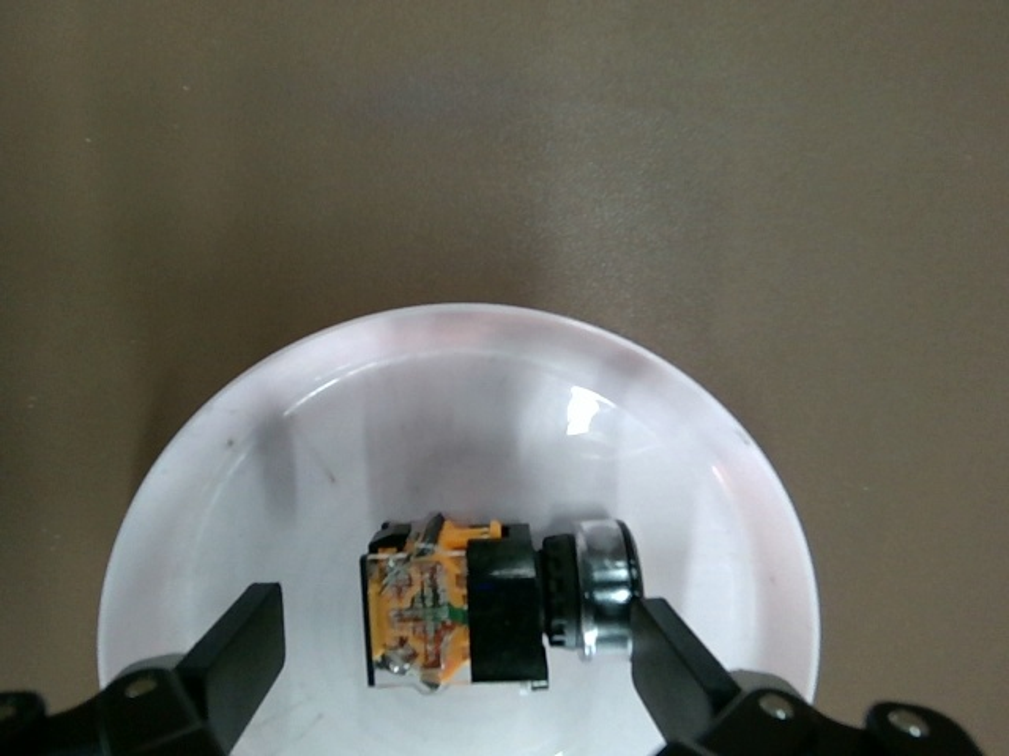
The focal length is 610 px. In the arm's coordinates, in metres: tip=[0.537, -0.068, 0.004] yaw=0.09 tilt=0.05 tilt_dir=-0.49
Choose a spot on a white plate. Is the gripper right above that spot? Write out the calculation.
White plate: at (467, 410)
Where the gripper would land: (468, 602)
Error right in the image ≈ 0.001 m
Error up in the image ≈ 0.051 m
Image right, in the arm's axes = (cos(yaw), sin(yaw)) = (cos(0.09), sin(0.09)) = (0.996, 0.090)
Image up, in the arm's axes = (-sin(yaw), cos(yaw)) = (-0.090, 0.996)
Move = error right * image right + error up * image up = 0.001 * (0.996, 0.090) + 0.051 * (-0.090, 0.996) = (-0.004, 0.051) m
Target = tip + move = (0.537, -0.068) + (-0.004, 0.051) = (0.533, -0.017) m
Distance to move = sqrt((-0.004)^2 + 0.051^2) = 0.051 m
Lined up (within 0.02 m)? 0.051 >= 0.02, so no
